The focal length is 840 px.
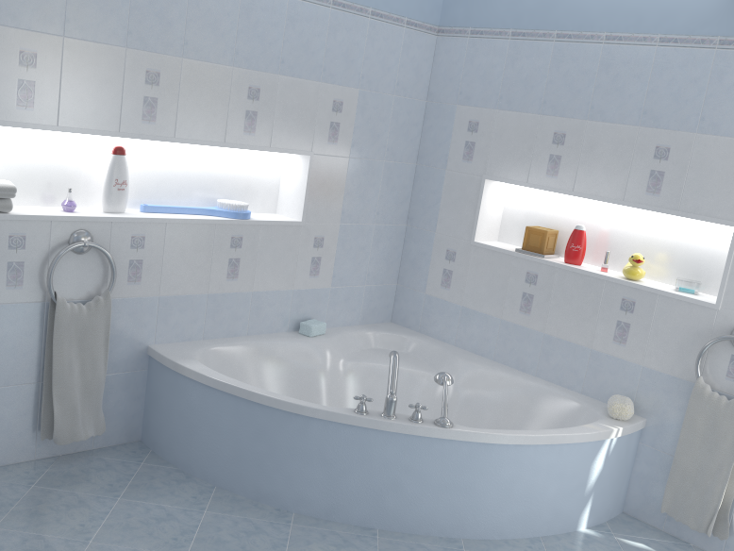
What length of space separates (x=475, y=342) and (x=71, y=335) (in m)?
2.01

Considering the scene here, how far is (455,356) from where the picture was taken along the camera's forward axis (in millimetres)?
4207

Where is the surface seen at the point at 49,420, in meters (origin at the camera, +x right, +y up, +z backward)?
(-1.27, -0.58, -3.30)

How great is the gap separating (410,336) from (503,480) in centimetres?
135

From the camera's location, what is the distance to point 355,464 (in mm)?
3180

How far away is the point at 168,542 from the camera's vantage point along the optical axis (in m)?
2.88

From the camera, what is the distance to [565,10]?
3890 millimetres

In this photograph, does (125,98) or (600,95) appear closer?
(125,98)

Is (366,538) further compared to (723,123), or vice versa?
(723,123)

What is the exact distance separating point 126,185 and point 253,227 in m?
0.64

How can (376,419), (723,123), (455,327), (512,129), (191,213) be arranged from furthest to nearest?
1. (455,327)
2. (512,129)
3. (191,213)
4. (723,123)
5. (376,419)

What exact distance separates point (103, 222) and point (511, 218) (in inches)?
81.7

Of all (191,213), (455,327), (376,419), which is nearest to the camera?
(376,419)

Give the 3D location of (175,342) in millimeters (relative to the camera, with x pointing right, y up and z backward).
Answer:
(-855, -300, -3691)

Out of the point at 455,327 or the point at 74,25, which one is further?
the point at 455,327

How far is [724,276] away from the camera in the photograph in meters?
3.40

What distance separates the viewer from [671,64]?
3.55m

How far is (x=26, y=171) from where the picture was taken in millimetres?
3247

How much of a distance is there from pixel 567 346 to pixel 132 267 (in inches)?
78.6

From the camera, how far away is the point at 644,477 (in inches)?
144

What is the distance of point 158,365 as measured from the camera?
11.6 feet

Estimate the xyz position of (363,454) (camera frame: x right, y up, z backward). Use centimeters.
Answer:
(-1, -68, -317)

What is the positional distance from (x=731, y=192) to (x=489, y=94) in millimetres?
1300
